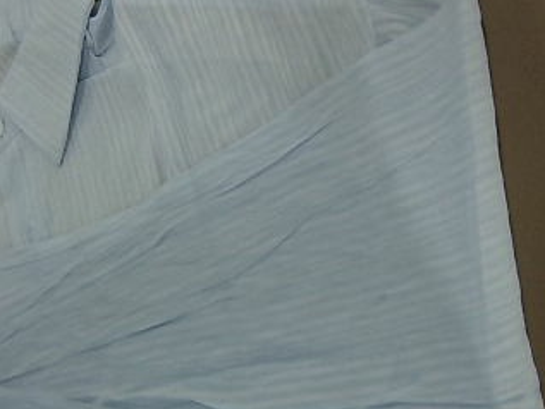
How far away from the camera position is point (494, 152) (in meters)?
0.325

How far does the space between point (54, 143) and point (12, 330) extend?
0.383ft

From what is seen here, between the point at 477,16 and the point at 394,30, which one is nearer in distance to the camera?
the point at 477,16

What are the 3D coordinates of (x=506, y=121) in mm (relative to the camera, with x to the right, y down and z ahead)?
(97, -35, 328)

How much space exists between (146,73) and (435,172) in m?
0.168

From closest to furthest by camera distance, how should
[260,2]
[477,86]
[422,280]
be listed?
[477,86]
[422,280]
[260,2]

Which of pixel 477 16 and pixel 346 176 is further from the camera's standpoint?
pixel 346 176

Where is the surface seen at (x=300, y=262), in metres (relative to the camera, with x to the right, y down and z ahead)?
(0.013, 0.027, 0.379)

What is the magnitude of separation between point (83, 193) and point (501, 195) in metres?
0.232

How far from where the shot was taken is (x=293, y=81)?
1.233 ft

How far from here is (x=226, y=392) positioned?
0.402 meters

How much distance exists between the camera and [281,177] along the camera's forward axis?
1.250 feet

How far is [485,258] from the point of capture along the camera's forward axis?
0.330 m

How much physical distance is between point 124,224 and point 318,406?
143 millimetres

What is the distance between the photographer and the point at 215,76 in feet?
1.305

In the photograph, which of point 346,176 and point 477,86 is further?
point 346,176

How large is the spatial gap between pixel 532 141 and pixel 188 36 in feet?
0.590

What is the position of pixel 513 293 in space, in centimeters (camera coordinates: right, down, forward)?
(9.9, 3.6, 32.7)

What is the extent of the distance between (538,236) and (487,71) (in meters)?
0.071

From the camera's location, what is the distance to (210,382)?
1.334 feet

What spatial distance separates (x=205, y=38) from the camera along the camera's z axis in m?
0.399

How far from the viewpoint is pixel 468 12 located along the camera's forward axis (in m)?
0.325

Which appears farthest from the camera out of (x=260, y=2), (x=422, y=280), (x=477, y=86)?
(x=260, y=2)
